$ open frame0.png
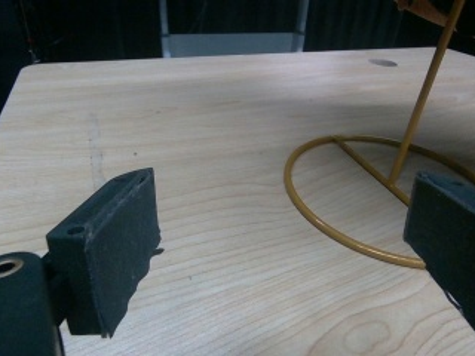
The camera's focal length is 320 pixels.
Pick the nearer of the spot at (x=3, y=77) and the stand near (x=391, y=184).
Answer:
The stand near (x=391, y=184)
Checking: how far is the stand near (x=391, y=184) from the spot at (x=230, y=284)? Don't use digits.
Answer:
One hundred fifty-four millimetres
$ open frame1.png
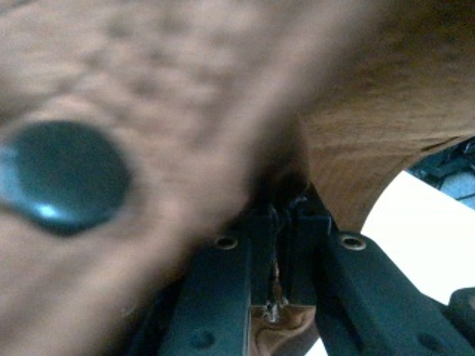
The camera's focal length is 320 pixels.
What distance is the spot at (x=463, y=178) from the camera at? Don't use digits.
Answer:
One thousand seven hundred thirteen millimetres
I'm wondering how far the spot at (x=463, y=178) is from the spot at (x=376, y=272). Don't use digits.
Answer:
Two thousand twenty-nine millimetres
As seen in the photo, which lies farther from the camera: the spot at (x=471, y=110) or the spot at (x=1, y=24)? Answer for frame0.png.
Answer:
The spot at (x=1, y=24)
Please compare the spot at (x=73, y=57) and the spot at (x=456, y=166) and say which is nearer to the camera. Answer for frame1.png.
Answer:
The spot at (x=73, y=57)
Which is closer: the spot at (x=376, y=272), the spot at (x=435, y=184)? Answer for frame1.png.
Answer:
The spot at (x=376, y=272)
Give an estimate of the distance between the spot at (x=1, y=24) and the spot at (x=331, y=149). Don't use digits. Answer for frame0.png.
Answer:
One thousand three hundred ninety-one millimetres
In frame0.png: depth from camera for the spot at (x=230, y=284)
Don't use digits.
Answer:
One hundred sixty-nine millimetres
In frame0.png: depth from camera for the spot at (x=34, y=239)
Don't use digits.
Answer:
One hundred ninety millimetres
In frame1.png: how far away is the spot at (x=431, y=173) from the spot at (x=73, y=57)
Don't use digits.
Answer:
One thousand eight hundred fifty-three millimetres
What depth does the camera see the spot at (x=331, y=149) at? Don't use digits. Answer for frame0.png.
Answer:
Two hundred ninety-six millimetres
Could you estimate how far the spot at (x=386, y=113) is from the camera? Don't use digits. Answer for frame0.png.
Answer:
Three hundred seventy millimetres
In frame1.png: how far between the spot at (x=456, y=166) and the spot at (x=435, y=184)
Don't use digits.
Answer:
One hundred fifty millimetres
